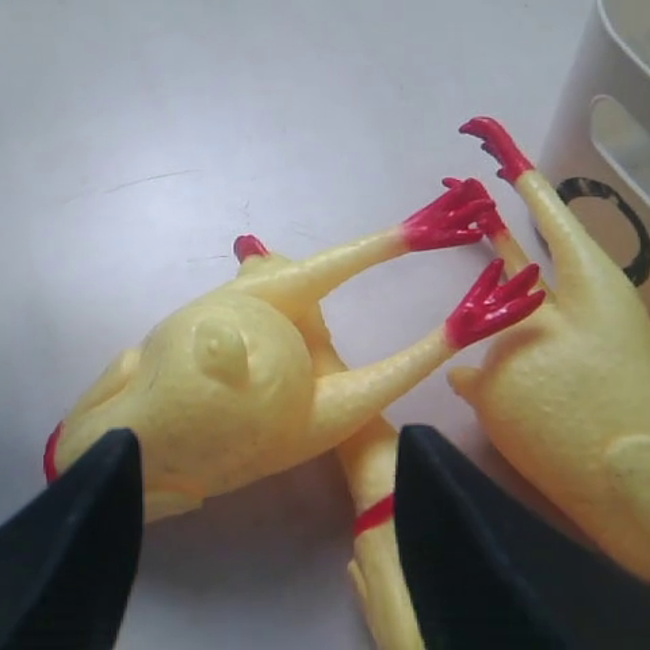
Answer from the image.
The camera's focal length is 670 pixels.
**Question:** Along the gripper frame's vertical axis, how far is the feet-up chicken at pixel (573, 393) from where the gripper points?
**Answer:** down 58 millimetres

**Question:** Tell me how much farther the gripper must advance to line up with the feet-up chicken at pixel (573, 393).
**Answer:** 135 millimetres

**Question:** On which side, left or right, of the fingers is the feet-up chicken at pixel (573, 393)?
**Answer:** right

